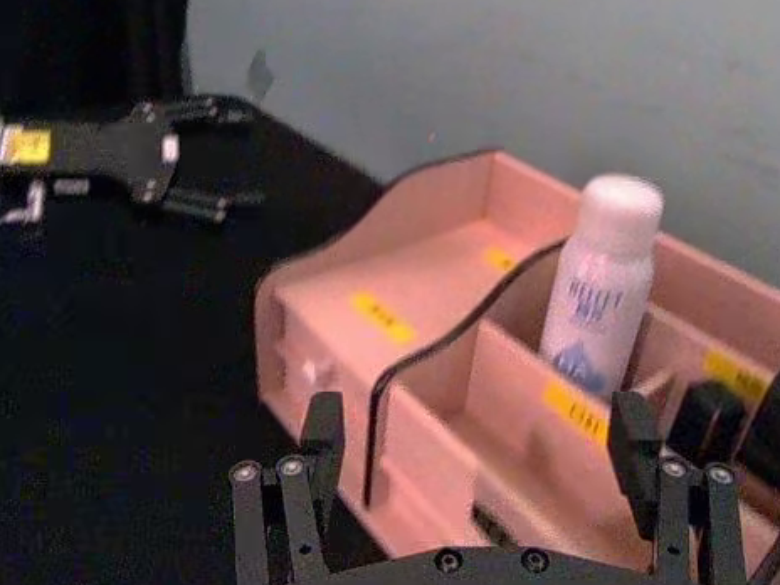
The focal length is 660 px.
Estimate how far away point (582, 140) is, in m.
0.524
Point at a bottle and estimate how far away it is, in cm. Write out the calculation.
Pixel: (602, 288)
Edge pixels: (557, 273), (647, 294)
Apparent span = √((647 − 557)² + (294 − 273)²) = 92 px
Actual span ≈ 4.1 cm
Distance = focal length × actual span ÷ apparent span = 660 × 4.1 ÷ 92 = 29.4 cm
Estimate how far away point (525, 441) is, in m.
0.332
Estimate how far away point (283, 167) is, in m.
0.732
